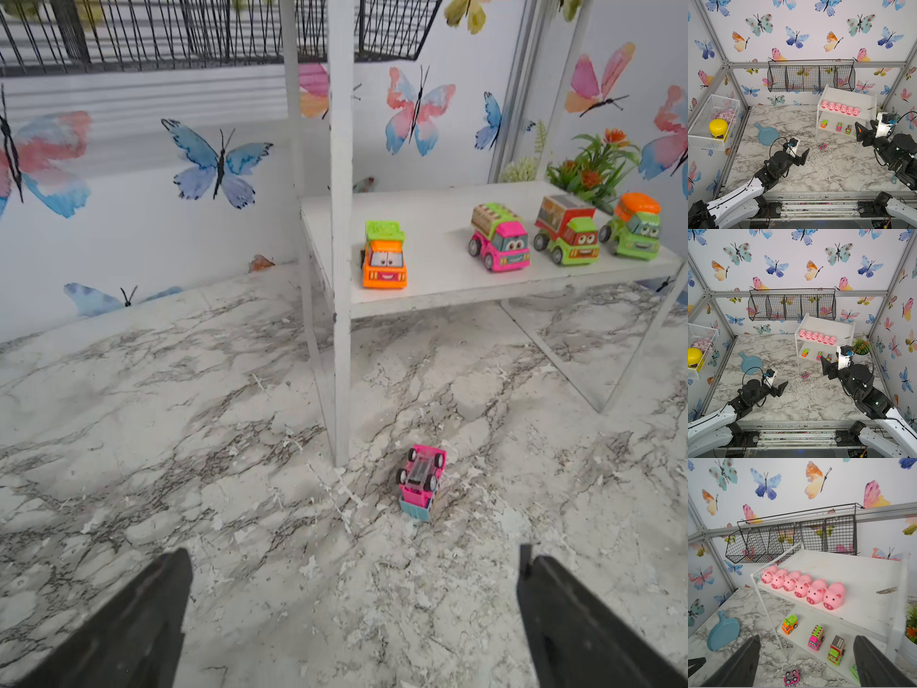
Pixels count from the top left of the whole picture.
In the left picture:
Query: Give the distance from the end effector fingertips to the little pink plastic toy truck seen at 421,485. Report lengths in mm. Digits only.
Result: 227
